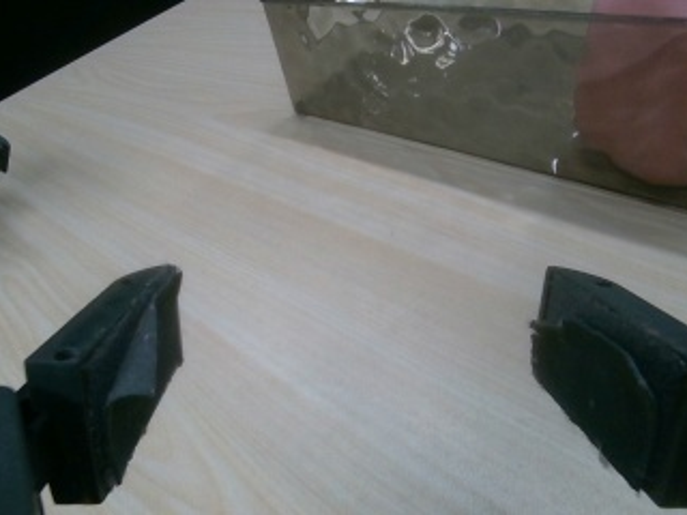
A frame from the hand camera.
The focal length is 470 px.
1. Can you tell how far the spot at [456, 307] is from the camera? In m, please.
roughly 0.190 m
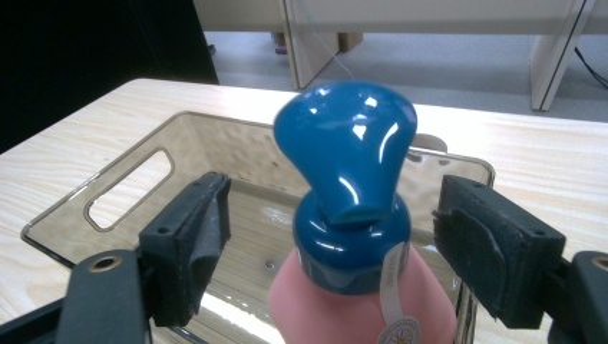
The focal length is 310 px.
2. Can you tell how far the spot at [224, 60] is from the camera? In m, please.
roughly 2.444 m
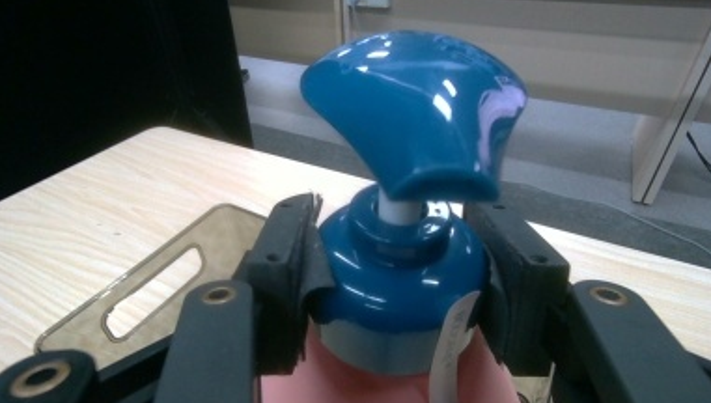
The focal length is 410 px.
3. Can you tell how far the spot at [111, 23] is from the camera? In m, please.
roughly 1.170 m
